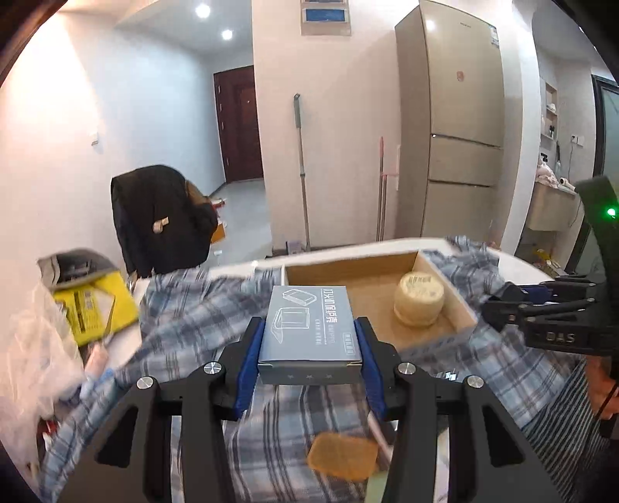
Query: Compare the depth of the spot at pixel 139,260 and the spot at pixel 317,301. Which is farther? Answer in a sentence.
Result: It would be the spot at pixel 139,260.
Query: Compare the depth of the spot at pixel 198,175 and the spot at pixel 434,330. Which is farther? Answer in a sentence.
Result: It would be the spot at pixel 198,175.
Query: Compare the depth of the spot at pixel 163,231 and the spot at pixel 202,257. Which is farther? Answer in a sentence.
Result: It would be the spot at pixel 202,257.
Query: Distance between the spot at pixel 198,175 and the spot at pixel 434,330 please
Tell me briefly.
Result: Roughly 3487 mm in a straight line.
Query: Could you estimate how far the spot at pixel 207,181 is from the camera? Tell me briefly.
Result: Roughly 3293 mm from the viewpoint.
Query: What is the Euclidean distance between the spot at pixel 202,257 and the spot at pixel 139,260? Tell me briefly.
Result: Straight line: 422 mm.
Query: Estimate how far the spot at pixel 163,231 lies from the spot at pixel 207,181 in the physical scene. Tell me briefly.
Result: Close to 2499 mm.
